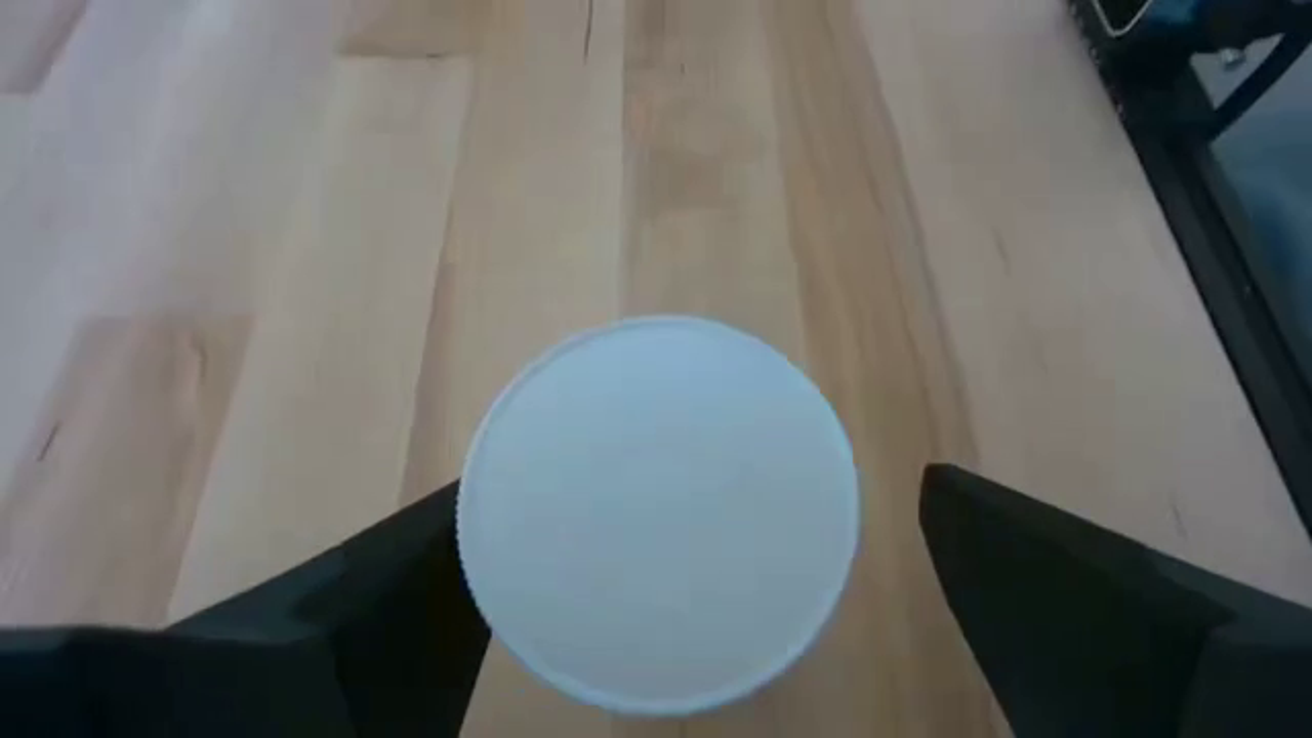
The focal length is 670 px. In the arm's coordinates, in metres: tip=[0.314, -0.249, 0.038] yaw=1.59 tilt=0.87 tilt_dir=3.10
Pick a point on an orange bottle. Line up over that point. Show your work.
Orange bottle: pixel (657, 503)
Going straight down, the gripper lands at: (723, 489)
Gap right in the picture ≈ -0.012 m
Gap up in the picture ≈ -0.014 m
Picture right, in the arm's axes = (cos(yaw), sin(yaw)) = (cos(1.59), sin(1.59)) = (-0.019, 1.000)
Picture up, in the arm's axes = (-sin(yaw), cos(yaw)) = (-1.000, -0.019)
Move = gap right * picture right + gap up * picture up = -0.012 * (-0.019, 1.000) + (-0.014) * (-1.000, -0.019) = (0.014, -0.012) m
Target = tip + move = (0.314, -0.249) + (0.014, -0.012) = (0.328, -0.261) m
Distance to move = sqrt(0.014^2 + (-0.012)^2) = 0.018 m
Lined up to begin with (within 0.02 m)? 0.018 < 0.02, so yes
